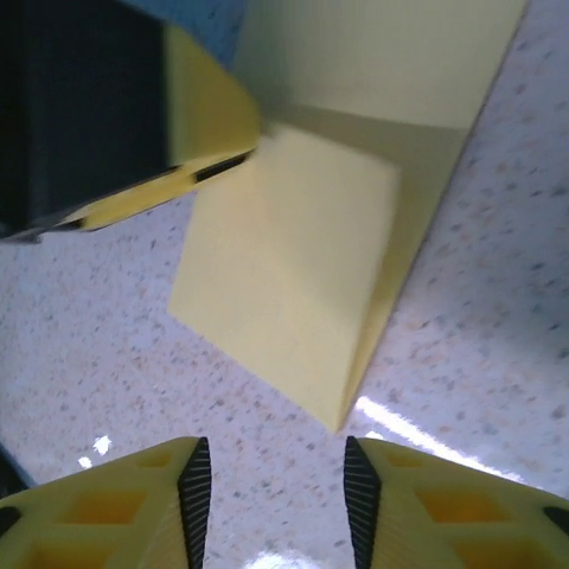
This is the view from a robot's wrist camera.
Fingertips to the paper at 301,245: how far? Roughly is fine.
3 inches
